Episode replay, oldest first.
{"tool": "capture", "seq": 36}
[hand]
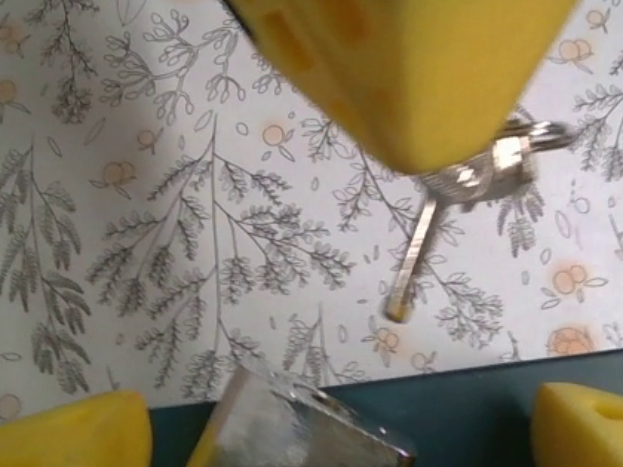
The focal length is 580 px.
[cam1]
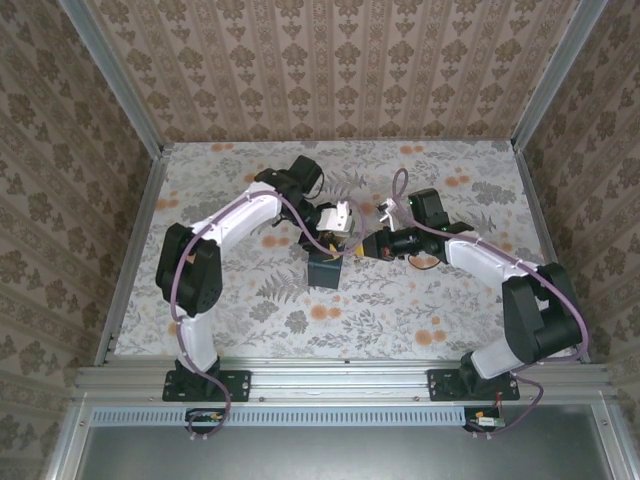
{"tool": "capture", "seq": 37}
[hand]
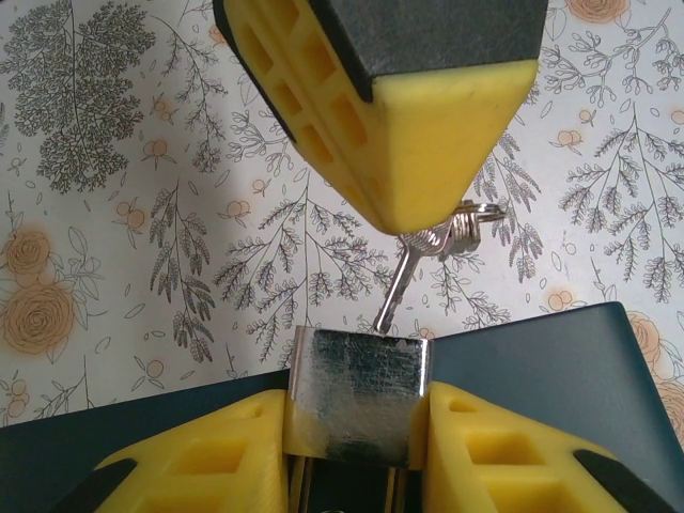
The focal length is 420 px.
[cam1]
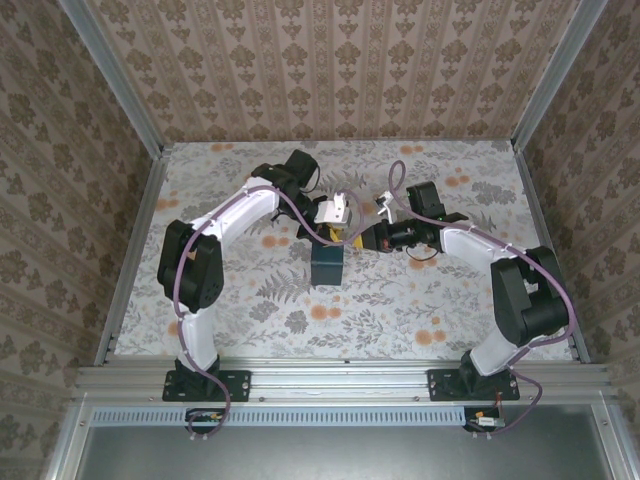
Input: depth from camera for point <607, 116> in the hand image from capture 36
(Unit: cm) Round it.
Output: About 23 cm.
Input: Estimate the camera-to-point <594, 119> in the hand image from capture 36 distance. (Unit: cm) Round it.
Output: Maybe 23 cm.
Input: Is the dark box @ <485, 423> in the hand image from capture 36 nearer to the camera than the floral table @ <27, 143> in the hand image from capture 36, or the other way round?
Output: The dark box, I think.
